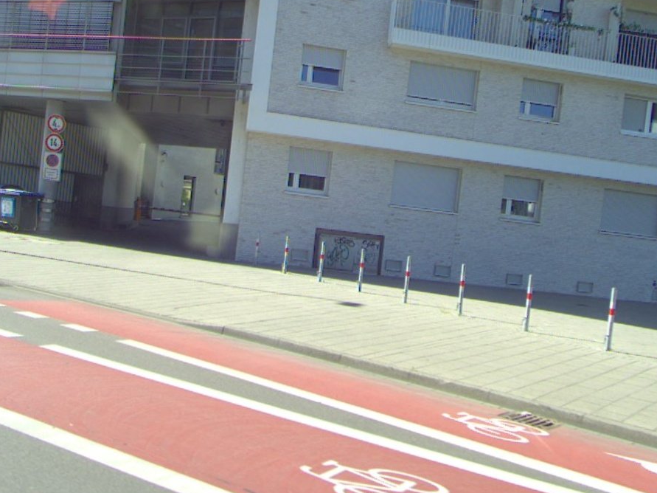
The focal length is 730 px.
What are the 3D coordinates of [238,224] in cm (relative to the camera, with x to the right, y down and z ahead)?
(-280, -66, 2242)

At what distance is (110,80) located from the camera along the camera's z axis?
72.5 ft

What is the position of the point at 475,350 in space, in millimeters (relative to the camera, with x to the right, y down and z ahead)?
(2080, 1413, 10475)

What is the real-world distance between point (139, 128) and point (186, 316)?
19874mm

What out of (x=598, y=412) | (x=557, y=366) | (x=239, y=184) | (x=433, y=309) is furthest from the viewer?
(x=239, y=184)

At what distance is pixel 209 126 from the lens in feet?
85.2

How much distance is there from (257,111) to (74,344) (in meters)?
14.4

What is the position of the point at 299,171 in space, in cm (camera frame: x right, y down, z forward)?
(-92, -224, 2274)

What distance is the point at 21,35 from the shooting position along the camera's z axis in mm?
23147

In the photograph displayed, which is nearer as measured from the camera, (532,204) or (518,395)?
(518,395)

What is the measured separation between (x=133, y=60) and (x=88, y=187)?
7.72 metres

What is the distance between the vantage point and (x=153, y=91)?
2379 cm

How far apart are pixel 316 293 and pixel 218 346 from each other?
654 centimetres

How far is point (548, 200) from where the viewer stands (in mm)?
24136

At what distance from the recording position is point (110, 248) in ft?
70.8

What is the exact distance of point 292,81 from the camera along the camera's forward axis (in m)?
21.9

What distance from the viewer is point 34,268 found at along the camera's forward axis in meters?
15.2

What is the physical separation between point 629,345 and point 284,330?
6391 millimetres

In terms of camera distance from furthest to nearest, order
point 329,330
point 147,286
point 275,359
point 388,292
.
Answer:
point 388,292 → point 147,286 → point 329,330 → point 275,359

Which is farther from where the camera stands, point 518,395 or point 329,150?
point 329,150

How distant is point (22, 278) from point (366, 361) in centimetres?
793

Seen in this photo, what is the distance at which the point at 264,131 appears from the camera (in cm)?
2170

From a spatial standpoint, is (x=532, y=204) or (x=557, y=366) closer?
(x=557, y=366)
